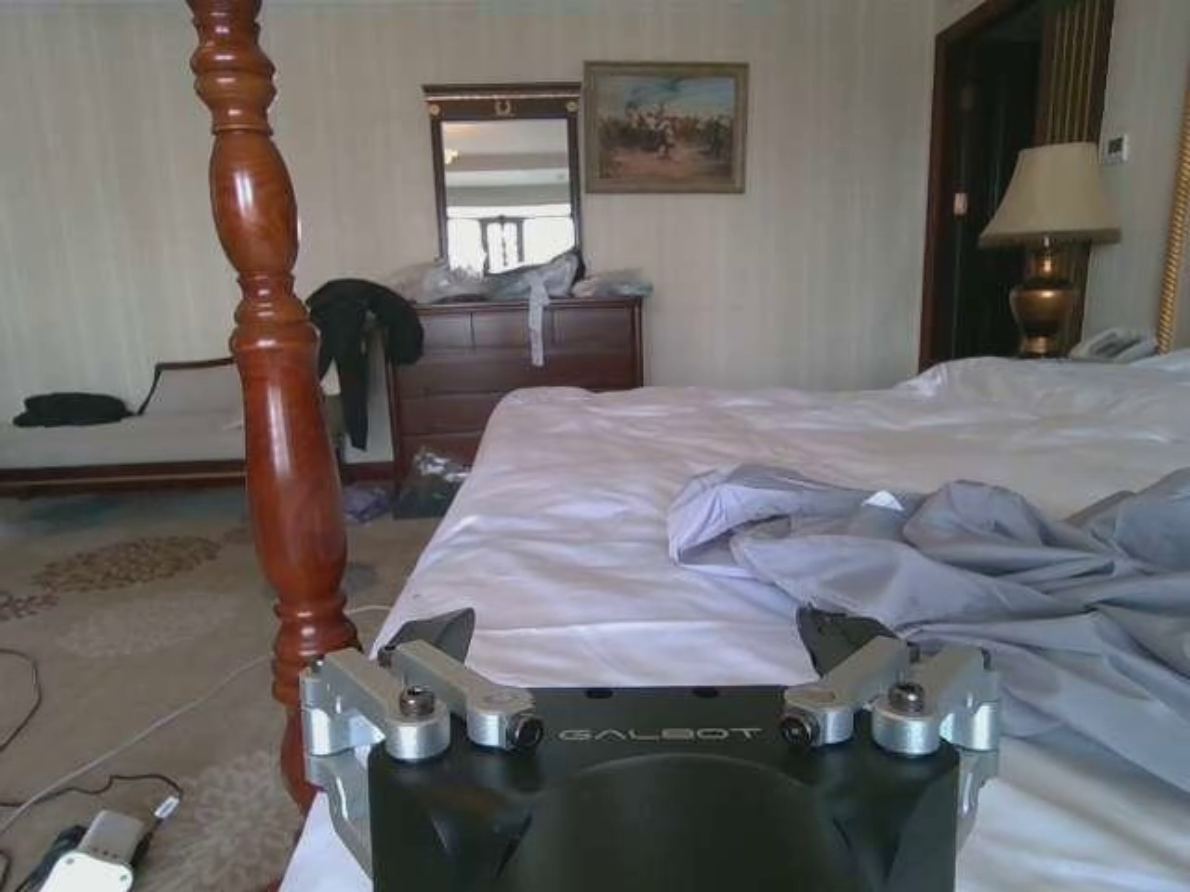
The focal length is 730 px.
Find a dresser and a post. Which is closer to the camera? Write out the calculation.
Dresser: at (512, 363), depth ~ 333.0 cm
Post: at (270, 370), depth ~ 74.5 cm
Depths: 74.5 < 333.0
Answer: post
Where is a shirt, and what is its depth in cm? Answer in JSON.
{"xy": [930, 569], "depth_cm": 44.6}
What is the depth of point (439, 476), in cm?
334.4
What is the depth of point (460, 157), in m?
3.55
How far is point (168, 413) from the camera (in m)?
3.59
